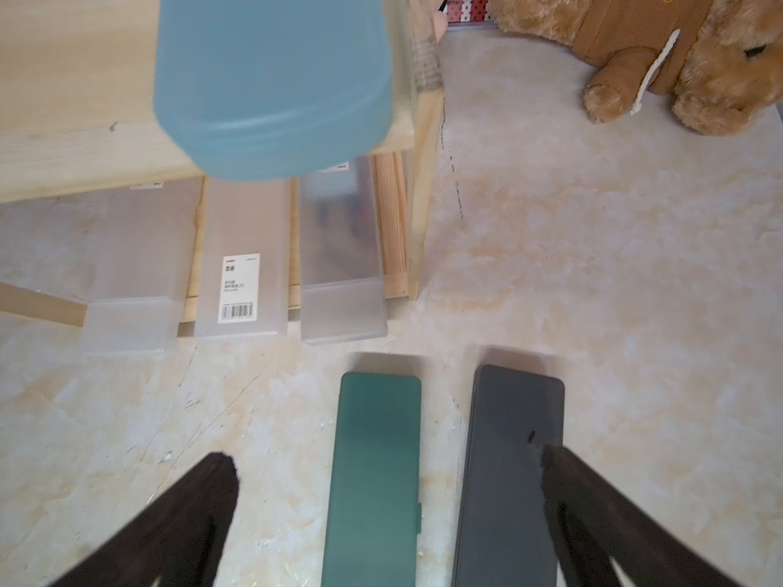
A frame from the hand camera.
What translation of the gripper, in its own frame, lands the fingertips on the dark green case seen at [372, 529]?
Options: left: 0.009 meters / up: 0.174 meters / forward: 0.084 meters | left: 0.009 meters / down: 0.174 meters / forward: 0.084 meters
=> left: 0.009 meters / down: 0.174 meters / forward: 0.084 meters
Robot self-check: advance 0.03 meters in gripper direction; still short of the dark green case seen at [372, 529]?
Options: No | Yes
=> Yes
